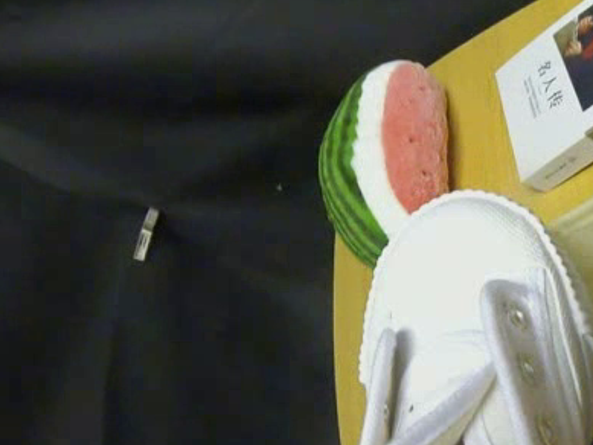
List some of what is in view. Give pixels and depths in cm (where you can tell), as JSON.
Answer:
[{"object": "white shoe", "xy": [482, 369]}, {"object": "watermelon slice", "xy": [386, 156], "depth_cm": 47.8}]

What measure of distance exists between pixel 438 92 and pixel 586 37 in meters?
0.216

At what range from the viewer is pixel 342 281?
71.3 cm

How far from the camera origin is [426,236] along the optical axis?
0.570 feet

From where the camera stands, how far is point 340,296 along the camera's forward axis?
70.6cm

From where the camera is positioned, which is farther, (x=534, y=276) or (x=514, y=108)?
(x=514, y=108)

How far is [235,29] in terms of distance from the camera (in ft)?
2.467

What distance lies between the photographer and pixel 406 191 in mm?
465

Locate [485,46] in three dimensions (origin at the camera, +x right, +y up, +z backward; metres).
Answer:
(0.234, 0.282, -0.618)

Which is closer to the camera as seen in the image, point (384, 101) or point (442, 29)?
point (384, 101)

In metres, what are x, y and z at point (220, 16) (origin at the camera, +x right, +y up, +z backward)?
(-0.160, 0.352, -0.732)

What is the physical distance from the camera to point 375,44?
2.438ft

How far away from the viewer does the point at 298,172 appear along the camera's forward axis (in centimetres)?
100.9

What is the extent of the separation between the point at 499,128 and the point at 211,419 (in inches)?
30.61

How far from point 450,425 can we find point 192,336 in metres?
0.931

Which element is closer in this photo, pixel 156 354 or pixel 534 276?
pixel 534 276

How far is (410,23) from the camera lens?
702 millimetres

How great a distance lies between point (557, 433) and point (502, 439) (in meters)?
0.014
